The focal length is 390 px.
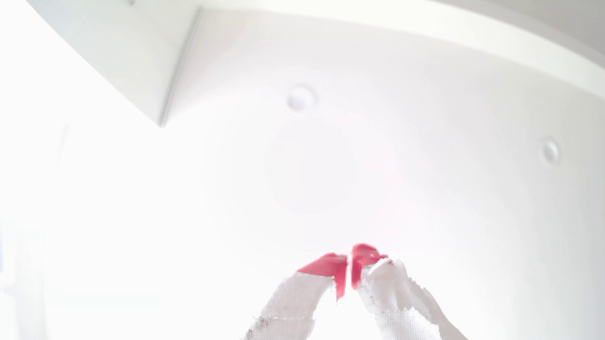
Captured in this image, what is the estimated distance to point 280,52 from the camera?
379mm

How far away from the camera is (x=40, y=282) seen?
0.358 meters

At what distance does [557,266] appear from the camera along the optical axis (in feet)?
1.112

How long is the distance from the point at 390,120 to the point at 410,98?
32 mm

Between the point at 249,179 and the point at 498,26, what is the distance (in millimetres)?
305

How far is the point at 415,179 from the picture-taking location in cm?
35.5

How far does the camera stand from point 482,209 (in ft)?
1.150

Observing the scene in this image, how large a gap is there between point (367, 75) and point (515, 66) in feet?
0.595

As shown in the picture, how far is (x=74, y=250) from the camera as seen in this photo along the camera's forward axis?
13.98 inches

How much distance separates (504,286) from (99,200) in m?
0.435

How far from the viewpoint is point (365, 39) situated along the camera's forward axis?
1.256 feet

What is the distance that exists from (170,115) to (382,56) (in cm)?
22.5

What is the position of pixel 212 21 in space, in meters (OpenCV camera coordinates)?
(-0.117, -0.175, 0.387)

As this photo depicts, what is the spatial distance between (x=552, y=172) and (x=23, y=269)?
2.228 feet

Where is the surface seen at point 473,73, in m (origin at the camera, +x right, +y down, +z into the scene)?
(0.168, -0.113, 0.375)

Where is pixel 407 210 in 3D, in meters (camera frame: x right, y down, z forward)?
(0.083, 0.030, 0.351)

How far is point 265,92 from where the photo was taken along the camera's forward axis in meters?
0.371

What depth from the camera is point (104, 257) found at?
0.352 metres
